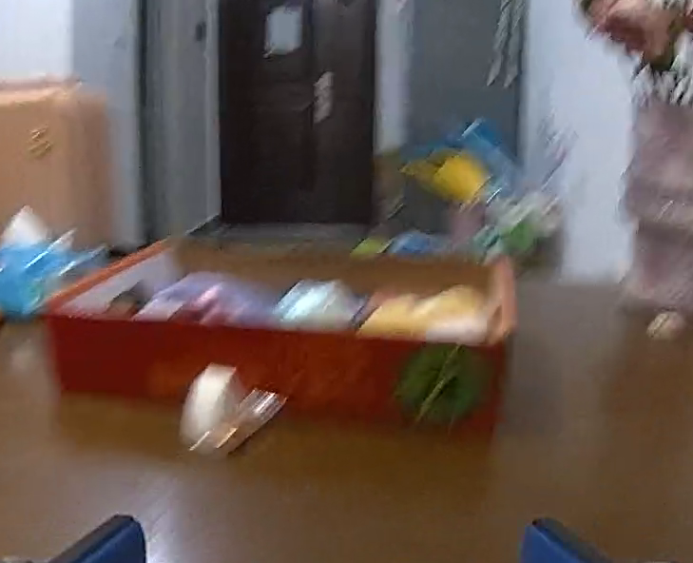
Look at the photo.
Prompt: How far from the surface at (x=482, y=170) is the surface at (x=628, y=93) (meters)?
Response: Roughly 1.27 m.

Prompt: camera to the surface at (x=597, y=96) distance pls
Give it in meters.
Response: It's about 1.86 m away.

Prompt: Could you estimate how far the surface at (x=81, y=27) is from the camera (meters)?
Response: I'd say 2.90 m.

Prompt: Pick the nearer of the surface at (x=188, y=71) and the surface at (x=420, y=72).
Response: The surface at (x=420, y=72), I think.

